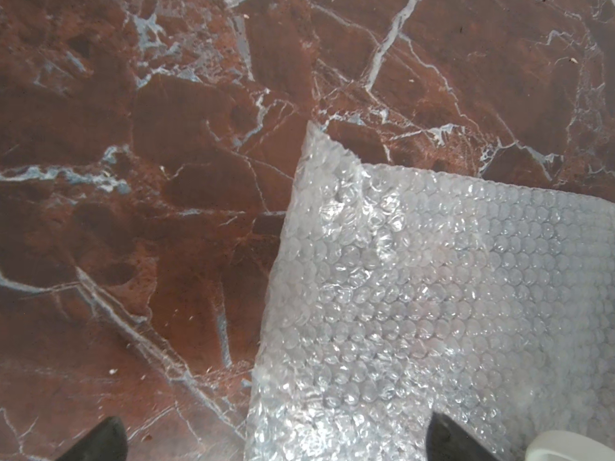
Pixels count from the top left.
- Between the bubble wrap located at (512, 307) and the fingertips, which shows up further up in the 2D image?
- The bubble wrap located at (512, 307)
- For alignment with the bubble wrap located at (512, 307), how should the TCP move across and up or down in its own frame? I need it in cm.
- 15.2 cm right / 2.9 cm down
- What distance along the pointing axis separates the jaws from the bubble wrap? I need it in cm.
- Around 10.0 cm
